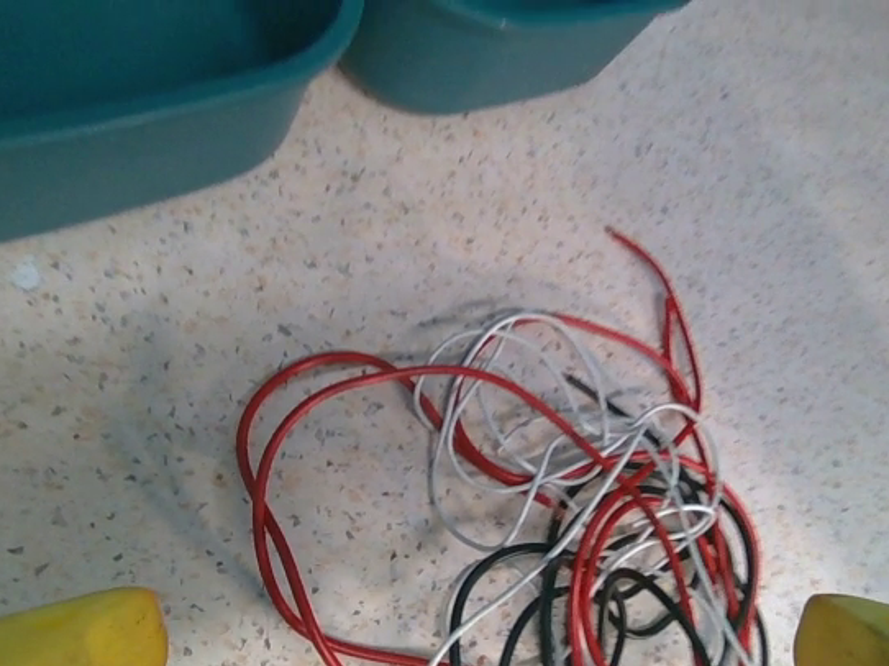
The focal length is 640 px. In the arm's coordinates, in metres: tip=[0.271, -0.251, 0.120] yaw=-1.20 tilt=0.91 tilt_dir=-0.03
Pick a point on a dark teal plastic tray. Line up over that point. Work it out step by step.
Dark teal plastic tray: at (423, 56)
Where the gripper would land: (319, 622)
Gap right in the picture ≈ 0.011 m
Gap up in the picture ≈ 0.180 m
Picture right, in the arm's axes = (cos(yaw), sin(yaw)) = (cos(-1.20), sin(-1.20)) = (0.362, -0.932)
Picture up, in the arm's axes = (-sin(yaw), cos(yaw)) = (0.932, 0.362)
Move = gap right × picture right + gap up × picture up = 0.011 × (0.362, -0.932) + 0.180 × (0.932, 0.362) = (0.172, 0.055) m
Target = tip + move = (0.271, -0.251) + (0.172, 0.055) = (0.443, -0.196) m
Distance to move = √(0.172² + 0.055²) = 0.181 m
Lined up before the move (within 0.02 m)? 0.181 ≥ 0.02, so no
